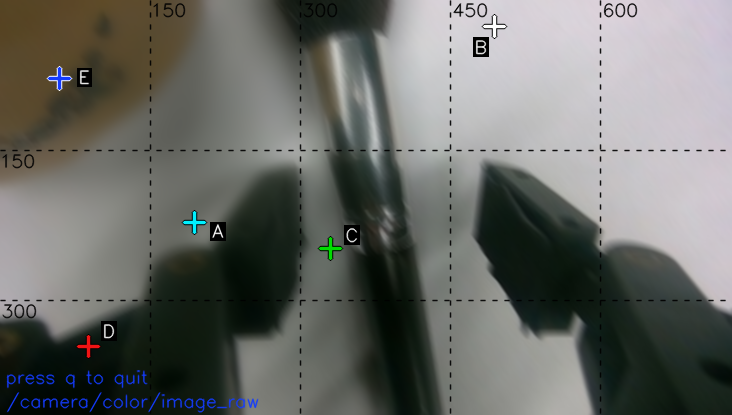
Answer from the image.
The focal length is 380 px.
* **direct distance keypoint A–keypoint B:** 102 mm
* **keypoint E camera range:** 60 mm
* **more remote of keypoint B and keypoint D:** keypoint B
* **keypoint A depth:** 107 mm
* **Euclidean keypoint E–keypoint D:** 44 mm
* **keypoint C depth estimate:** 112 mm
